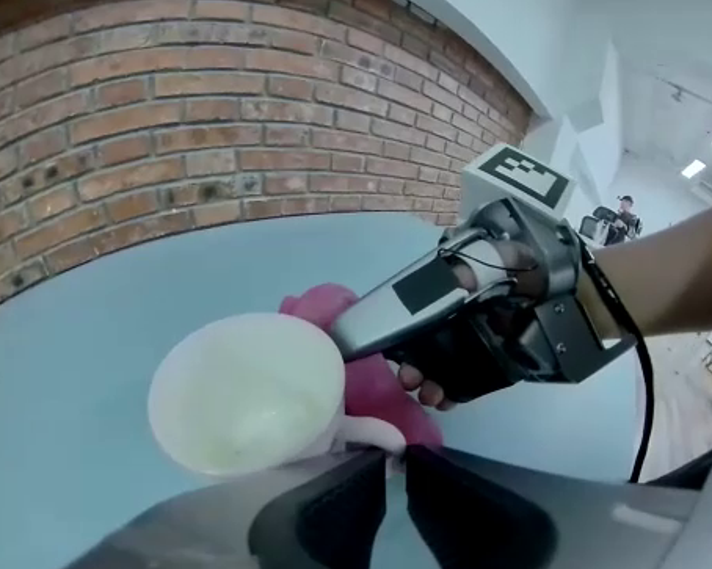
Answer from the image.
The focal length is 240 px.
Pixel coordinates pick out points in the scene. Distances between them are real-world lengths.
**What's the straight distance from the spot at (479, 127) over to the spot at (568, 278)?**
Straight line: 1.081 meters.

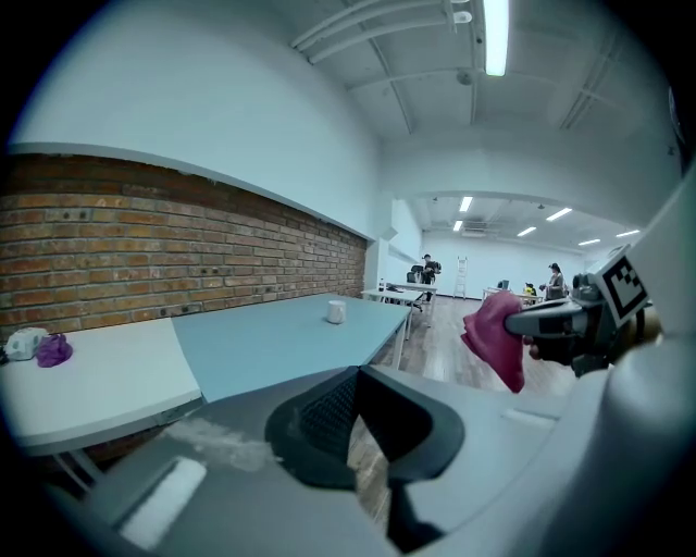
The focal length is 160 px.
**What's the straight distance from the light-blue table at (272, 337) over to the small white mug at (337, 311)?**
Straight line: 0.287 meters.

